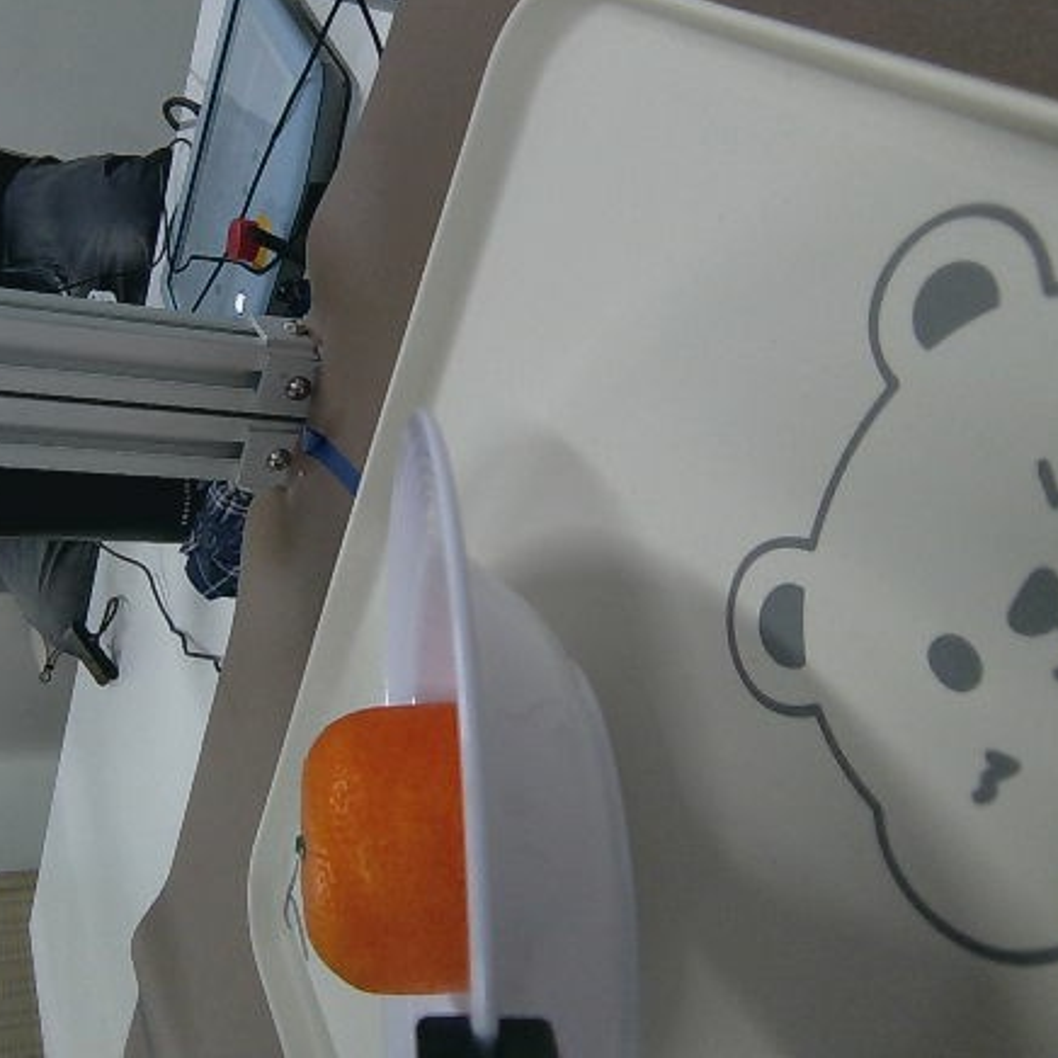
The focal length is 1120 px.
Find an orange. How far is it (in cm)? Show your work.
Location: (389, 852)
Edge pixels: (374, 710), (387, 993)
Size in pixels = sqrt((387 - 374)^2 + (993 - 710)^2) = 283 px
Physical size: about 5.5 cm
Distance from the camera = focal length * physical size / size in pixels = 1120 * 5.5 / 283 = 21.8 cm
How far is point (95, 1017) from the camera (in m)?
1.175
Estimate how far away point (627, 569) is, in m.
0.273
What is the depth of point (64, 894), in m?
1.371
